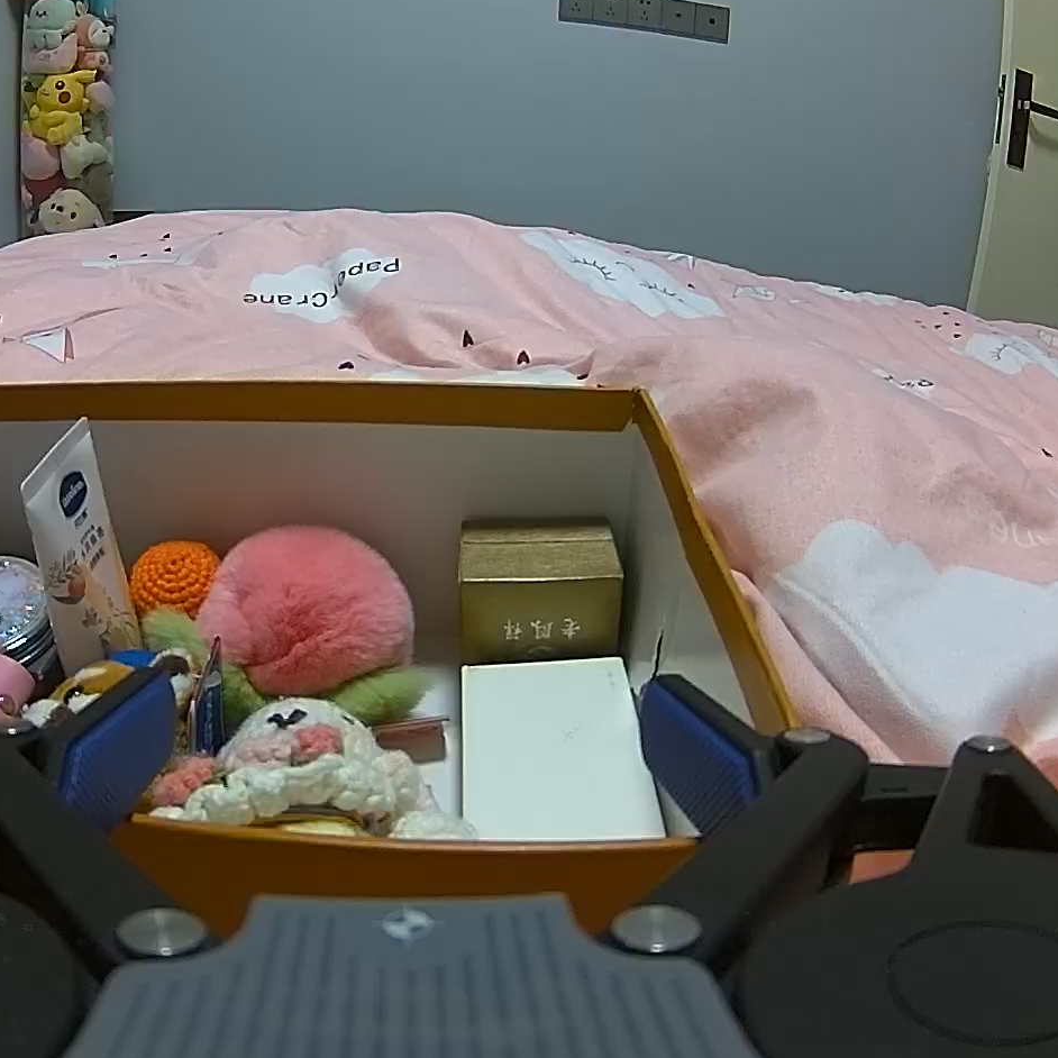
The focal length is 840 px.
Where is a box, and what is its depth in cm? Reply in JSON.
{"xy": [540, 592], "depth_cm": 29.9}
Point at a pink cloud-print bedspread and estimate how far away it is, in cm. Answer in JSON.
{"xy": [972, 526], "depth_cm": 31.2}
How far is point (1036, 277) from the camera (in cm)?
175.2
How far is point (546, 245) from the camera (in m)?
0.930
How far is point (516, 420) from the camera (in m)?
0.319
